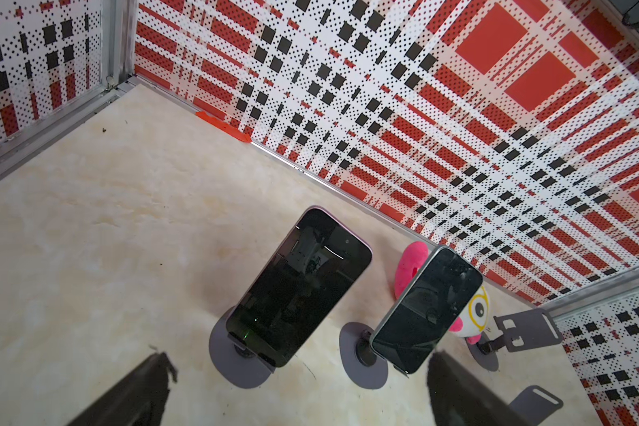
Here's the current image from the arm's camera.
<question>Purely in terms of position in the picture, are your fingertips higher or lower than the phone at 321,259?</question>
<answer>In the picture, the fingertips appear lower than the phone at 321,259.</answer>
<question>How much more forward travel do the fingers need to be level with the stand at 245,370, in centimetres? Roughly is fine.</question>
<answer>Around 14cm forward.</answer>
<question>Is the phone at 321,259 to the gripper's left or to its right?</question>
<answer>Right.</answer>
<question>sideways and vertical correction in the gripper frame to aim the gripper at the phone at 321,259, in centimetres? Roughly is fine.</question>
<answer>It's 2cm right and 5cm down.</answer>
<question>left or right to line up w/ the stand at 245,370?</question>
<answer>The stand at 245,370? left.</answer>
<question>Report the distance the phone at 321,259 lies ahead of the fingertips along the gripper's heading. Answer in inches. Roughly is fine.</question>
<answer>About 5in along the axis.</answer>
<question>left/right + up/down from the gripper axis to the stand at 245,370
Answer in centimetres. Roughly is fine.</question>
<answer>The gripper should go 6cm left and 19cm down.</answer>
